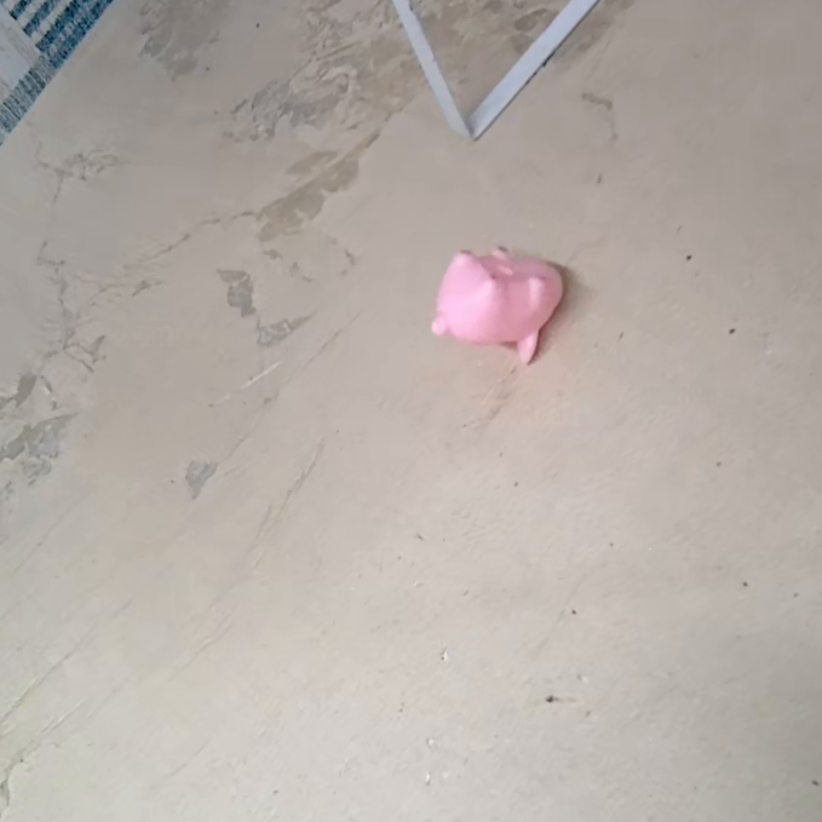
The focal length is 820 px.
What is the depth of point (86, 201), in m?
0.50
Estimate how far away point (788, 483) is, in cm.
24.0
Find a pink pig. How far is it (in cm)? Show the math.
Location: (500, 293)
Opposite edges: (442, 282), (549, 317)
Span in the image = √((549 - 442)² + (317 - 282)²) = 113 px
Real span ≈ 3.9 cm
Distance from the camera = focal length · real span / span in the image = 820 · 3.9 / 113 = 28.3 cm
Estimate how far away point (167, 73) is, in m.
0.52
